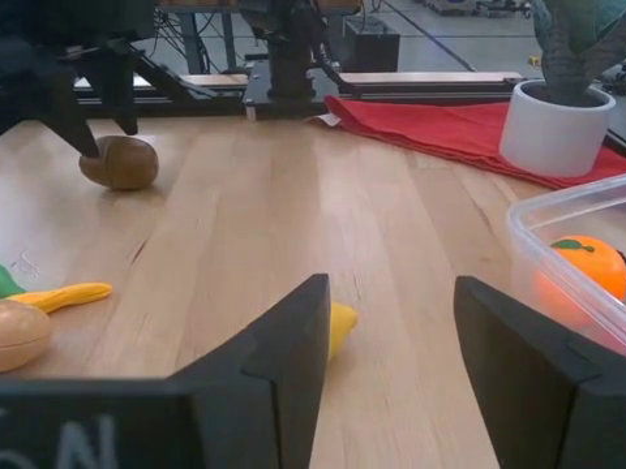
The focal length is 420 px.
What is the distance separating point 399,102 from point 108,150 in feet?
1.189

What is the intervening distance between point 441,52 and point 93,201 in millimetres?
3739

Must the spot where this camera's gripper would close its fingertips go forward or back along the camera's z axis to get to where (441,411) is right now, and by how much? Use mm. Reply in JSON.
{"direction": "forward", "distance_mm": 115}

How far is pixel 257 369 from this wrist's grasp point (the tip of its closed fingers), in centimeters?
5.5

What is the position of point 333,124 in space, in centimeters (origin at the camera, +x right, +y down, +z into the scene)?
(2.6, -13.7, 52.4)

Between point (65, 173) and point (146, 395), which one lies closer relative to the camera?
point (146, 395)

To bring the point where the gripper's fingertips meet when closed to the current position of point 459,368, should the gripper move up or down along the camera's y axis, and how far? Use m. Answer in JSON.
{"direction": "down", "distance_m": 0.061}

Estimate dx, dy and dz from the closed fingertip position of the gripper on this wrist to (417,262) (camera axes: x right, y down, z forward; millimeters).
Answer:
(61, 4, 214)

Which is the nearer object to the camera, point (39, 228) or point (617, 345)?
point (617, 345)

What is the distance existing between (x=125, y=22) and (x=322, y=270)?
0.246 meters

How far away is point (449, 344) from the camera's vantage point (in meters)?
0.257

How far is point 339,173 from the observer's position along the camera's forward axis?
0.439m

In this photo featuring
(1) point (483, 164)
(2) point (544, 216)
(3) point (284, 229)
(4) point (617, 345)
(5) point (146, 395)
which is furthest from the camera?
(1) point (483, 164)

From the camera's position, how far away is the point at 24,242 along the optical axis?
1.179ft

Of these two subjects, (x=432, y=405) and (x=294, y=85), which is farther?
(x=294, y=85)

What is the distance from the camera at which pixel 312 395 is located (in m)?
0.085

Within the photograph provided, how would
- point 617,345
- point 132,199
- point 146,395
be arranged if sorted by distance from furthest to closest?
1. point 132,199
2. point 617,345
3. point 146,395

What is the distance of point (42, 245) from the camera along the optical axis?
357mm

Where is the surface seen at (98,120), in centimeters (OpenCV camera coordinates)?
(-27.6, -14.8, 57.1)

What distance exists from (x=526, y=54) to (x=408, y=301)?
4.107 metres

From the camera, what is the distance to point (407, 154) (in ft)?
1.548

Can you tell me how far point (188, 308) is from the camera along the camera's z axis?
0.293 m

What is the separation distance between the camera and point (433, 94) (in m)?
0.583

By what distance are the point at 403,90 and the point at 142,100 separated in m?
0.355

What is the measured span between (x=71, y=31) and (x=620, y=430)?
0.408m

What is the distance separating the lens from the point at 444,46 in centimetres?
369.7

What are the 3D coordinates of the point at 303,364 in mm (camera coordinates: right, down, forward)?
(-2, 23, 76)
